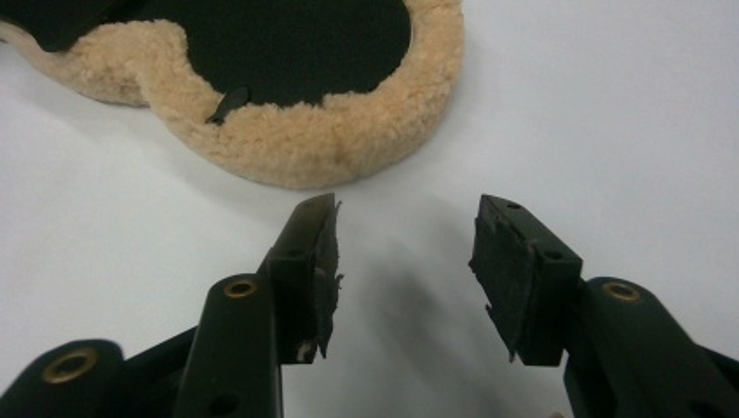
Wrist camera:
Tell me: the point at [208, 117] or the point at [614, 42], which is nearer the camera?
(A) the point at [208, 117]
(B) the point at [614, 42]
=> A
How far off is the point at [668, 197] from whoever took this picture?
(A) 0.077 m
(B) 0.146 m
=> B
For this photo, is the point at [490, 61] or the point at [128, 155] closer to the camera?
(A) the point at [490, 61]
(B) the point at [128, 155]
=> B
Is distance camera to the point at [417, 213] smaller than 0.35 m?
(A) No
(B) Yes
=> B
Tell me if the point at [74, 192] is beyond 0.1 m from the camera.
(A) Yes
(B) No
=> A
